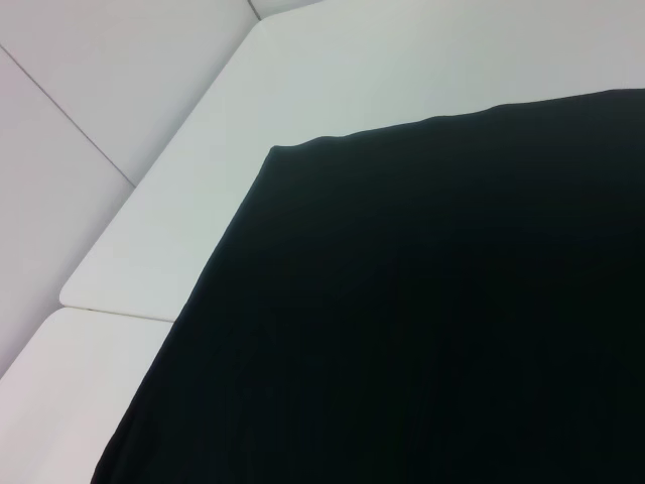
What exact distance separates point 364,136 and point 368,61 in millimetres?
156

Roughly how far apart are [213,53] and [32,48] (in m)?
0.299

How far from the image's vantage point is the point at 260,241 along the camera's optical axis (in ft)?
2.065

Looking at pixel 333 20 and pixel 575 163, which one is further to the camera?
pixel 333 20

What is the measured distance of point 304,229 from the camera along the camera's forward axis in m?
0.608

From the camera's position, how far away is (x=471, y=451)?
38.4 centimetres

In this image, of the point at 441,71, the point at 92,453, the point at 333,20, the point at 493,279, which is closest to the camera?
the point at 493,279

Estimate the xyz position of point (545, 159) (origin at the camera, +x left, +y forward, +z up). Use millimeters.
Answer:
(-181, 513, 70)

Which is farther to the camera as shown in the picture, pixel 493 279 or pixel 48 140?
pixel 48 140

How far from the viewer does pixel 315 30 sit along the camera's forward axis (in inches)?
35.74

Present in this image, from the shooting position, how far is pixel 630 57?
21.49 inches

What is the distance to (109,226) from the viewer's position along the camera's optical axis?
2.695 ft

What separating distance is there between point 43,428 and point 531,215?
504 mm

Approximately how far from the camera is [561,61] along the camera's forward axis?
588 millimetres

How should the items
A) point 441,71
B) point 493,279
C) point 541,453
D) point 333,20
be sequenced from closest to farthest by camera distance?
point 541,453 < point 493,279 < point 441,71 < point 333,20

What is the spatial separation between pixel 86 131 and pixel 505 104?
1.772 feet

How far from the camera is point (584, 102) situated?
0.536 m

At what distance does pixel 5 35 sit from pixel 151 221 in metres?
0.272

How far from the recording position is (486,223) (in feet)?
1.637

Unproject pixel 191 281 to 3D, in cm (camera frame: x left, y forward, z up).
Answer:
(14.6, 65.3, -4.1)

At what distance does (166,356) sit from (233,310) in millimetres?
76

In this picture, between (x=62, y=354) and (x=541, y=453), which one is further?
(x=62, y=354)

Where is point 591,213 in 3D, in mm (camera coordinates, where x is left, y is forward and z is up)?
(-194, 456, 23)
